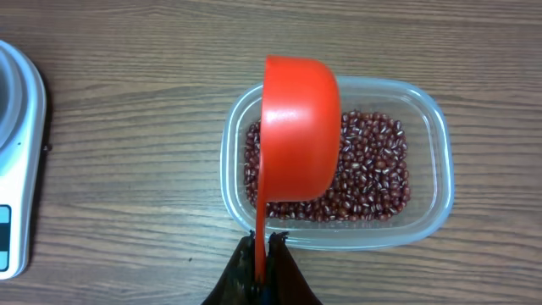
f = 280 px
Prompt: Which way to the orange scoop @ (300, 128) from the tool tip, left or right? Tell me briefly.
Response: Looks like right.

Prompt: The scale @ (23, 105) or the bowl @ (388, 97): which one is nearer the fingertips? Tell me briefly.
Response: Closest is the bowl.

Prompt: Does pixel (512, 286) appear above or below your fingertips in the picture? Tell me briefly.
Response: Pixel (512, 286) appears below the fingertips in the picture.

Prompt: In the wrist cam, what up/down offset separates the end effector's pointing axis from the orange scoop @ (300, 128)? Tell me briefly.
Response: Estimate: 39 mm up.

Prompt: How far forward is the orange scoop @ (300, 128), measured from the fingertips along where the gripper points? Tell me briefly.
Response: That'd be 17 mm.

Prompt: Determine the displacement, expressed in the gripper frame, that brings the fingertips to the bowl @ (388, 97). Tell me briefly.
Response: You'd move 89 mm right, 23 mm up and 133 mm forward.

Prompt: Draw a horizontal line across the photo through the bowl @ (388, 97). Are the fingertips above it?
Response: No.

